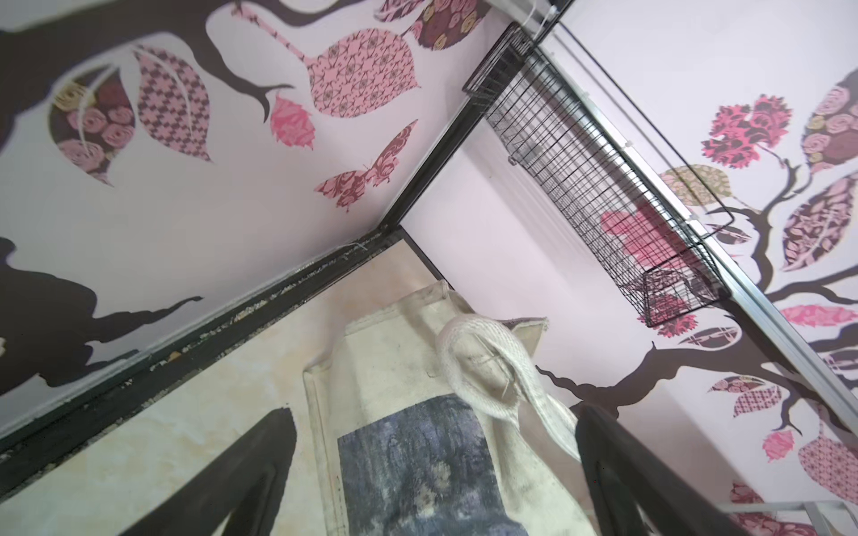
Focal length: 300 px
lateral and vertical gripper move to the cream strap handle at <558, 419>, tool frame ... Right by 0.101 metres, down by 0.128 metres.
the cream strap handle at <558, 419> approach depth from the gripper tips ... 0.096 metres.
